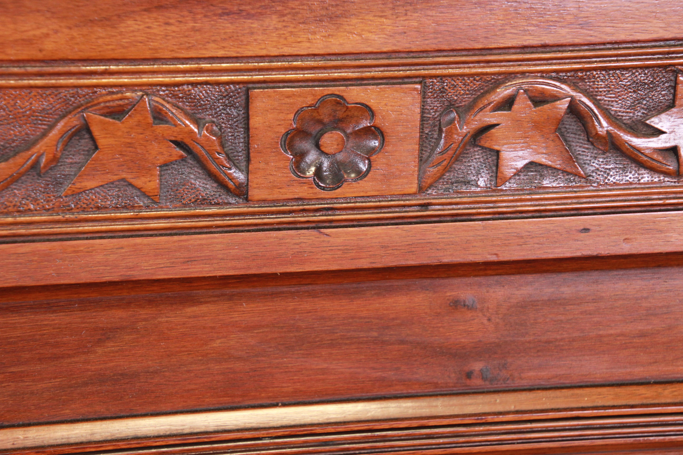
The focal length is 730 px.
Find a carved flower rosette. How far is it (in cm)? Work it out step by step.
Location: (332, 142)
Endpoints: (289, 161), (375, 127)
Span in pixels = √((375 − 289)² + (161 − 127)²) = 92 px
Actual span ≈ 4.4 cm
Distance = focal length × actual span ÷ span in pixels = 730 × 4.4 ÷ 92 = 34.9 cm
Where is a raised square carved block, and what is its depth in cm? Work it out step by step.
Location: (333, 141)
Endpoints: (250, 148), (418, 134)
Span in pixels = √((418 − 250)² + (148 − 134)²) = 169 px
Actual span ≈ 8.0 cm
Distance = focal length × actual span ÷ span in pixels = 730 × 8.0 ÷ 169 = 34.6 cm
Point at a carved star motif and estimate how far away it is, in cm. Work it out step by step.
Location: (127, 151)
Endpoints: (64, 192), (173, 127)
Span in pixels = √((173 − 64)² + (192 − 127)²) = 127 px
Actual span ≈ 5.8 cm
Distance = focal length × actual span ÷ span in pixels = 730 × 5.8 ÷ 127 = 33.3 cm
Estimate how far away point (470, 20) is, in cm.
33.6
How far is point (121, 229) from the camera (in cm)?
34.1
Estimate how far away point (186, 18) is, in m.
0.323
